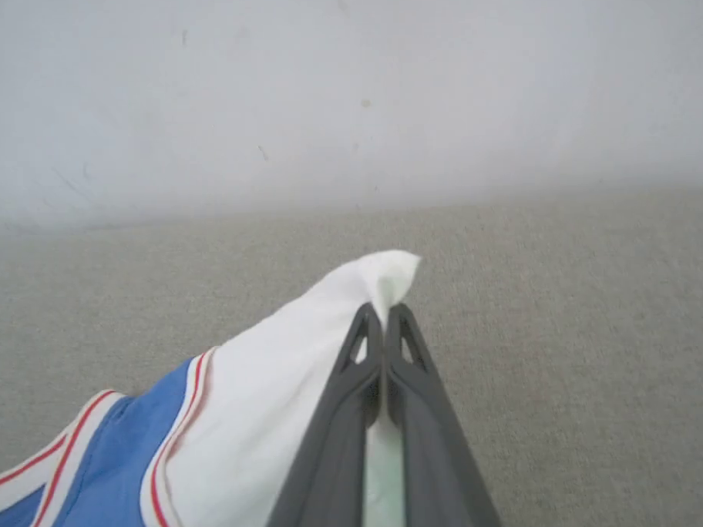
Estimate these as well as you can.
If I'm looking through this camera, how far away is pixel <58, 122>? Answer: about 43.4 centimetres
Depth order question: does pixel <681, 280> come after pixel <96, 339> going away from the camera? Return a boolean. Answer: false
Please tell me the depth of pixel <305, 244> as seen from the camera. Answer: about 33.7 centimetres
